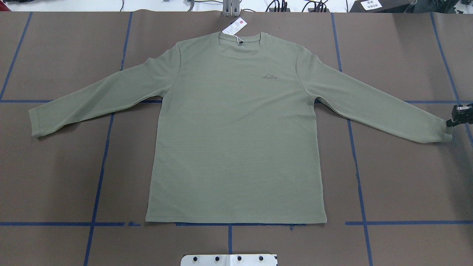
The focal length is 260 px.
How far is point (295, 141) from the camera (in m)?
0.847
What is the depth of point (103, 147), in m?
0.832
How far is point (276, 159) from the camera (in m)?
0.825
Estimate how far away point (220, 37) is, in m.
0.986
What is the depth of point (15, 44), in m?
0.975
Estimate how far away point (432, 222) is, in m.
0.767
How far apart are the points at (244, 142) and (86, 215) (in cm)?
52.1
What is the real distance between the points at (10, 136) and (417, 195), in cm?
130.1
